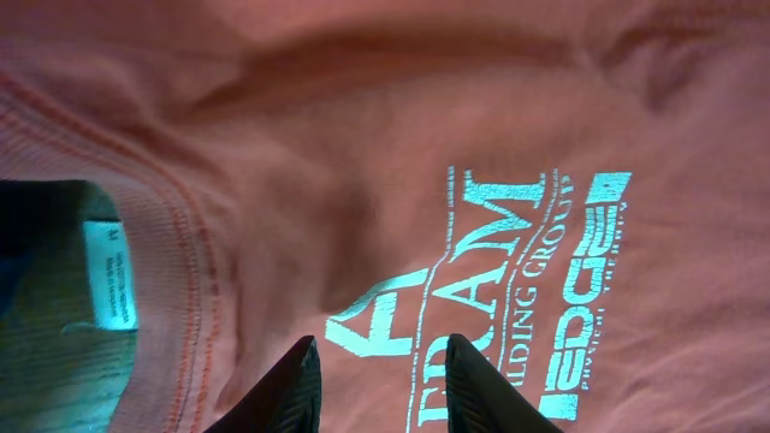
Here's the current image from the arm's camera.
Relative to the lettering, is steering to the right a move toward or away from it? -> Toward
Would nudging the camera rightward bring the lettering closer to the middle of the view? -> Yes
